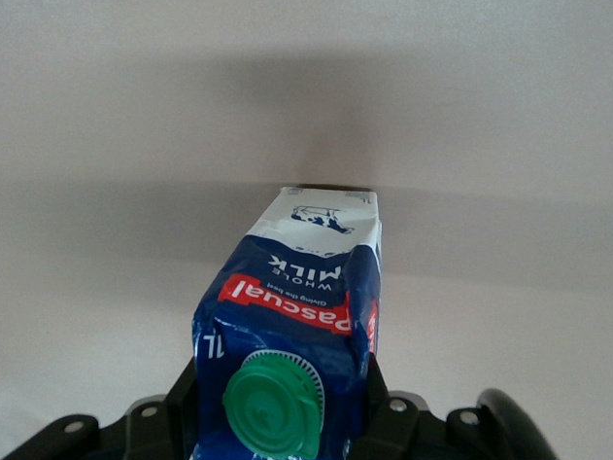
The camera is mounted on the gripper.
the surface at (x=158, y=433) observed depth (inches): 3.9
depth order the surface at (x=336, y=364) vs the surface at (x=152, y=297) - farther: surface at (x=152, y=297)
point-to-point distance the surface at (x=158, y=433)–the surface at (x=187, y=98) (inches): 9.9
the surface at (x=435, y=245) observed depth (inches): 12.3
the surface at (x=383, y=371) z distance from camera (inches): 15.4
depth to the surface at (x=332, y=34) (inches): 9.9
